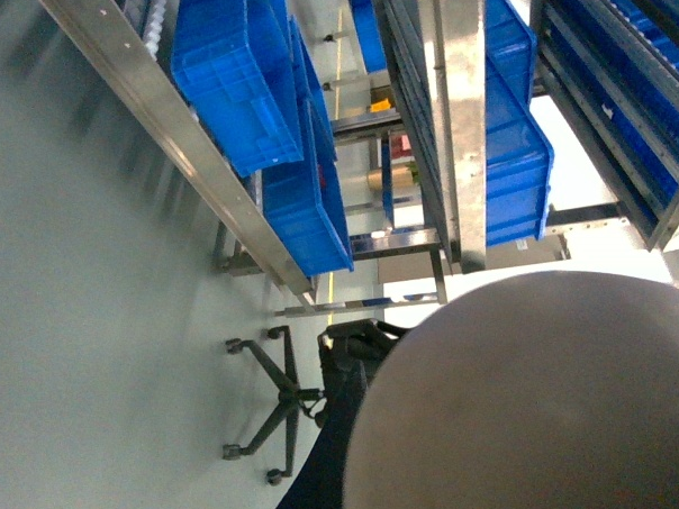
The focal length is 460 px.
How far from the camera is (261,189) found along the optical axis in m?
1.336

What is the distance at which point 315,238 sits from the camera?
4.568 feet

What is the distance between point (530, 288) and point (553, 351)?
19 millimetres

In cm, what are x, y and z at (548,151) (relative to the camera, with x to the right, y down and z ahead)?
(46.7, -23.2, 101.1)

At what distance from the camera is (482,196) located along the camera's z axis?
3.642 feet

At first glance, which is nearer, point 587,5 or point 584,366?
point 584,366

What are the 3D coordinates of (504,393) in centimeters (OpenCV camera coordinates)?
(3.5, 3.0, 9.5)

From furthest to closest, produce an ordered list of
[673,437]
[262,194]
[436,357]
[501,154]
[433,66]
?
[262,194] → [501,154] → [433,66] → [436,357] → [673,437]

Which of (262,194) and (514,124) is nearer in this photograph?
(514,124)

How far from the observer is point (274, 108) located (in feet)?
3.246

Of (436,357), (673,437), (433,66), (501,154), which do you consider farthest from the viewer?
(501,154)

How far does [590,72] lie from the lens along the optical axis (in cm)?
153.3

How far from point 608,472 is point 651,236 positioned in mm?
1481

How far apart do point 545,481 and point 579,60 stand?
1849mm

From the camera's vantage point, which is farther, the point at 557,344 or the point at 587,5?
the point at 587,5

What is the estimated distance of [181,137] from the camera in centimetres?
91.1

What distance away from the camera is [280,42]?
1.357 m

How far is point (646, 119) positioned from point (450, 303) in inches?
57.46

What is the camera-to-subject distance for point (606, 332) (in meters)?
0.095

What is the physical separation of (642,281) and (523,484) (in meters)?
0.057

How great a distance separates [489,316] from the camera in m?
0.109

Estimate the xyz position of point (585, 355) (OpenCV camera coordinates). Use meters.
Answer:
(0.052, 0.021, 0.094)

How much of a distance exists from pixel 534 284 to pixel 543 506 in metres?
0.050
